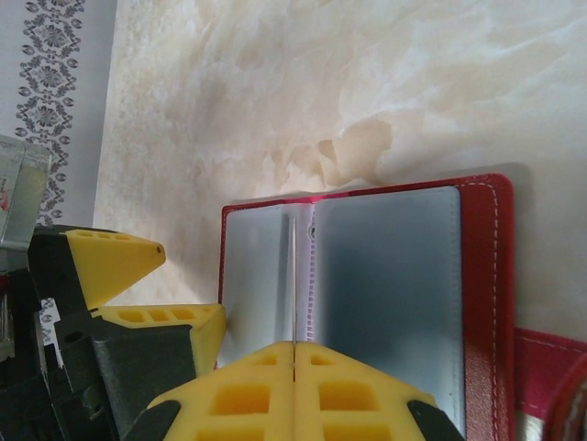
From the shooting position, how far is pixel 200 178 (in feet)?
0.846

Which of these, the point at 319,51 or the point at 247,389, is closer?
the point at 247,389

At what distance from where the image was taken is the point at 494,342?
0.095 m

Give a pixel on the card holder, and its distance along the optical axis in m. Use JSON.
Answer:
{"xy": [477, 277], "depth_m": 0.099}

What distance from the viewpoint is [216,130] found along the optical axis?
24.2 cm

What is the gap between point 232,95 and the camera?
0.747 feet

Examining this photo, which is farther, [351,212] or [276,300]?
[276,300]

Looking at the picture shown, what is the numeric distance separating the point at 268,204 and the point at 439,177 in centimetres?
9.2

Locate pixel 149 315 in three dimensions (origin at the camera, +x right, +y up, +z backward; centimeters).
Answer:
(-6.2, -3.9, -15.5)

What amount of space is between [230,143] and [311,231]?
103 millimetres

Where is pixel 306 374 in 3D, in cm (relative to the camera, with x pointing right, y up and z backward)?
(0.3, -3.0, -7.3)

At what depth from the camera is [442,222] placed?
108 millimetres

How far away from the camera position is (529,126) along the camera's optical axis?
0.097m

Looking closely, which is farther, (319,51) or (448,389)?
(319,51)

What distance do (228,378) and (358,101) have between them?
116 millimetres

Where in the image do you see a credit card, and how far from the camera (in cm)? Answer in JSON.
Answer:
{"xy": [294, 285], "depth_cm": 15.2}

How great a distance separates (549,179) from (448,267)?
0.113ft

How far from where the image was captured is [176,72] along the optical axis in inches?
12.19

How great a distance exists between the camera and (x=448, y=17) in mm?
117
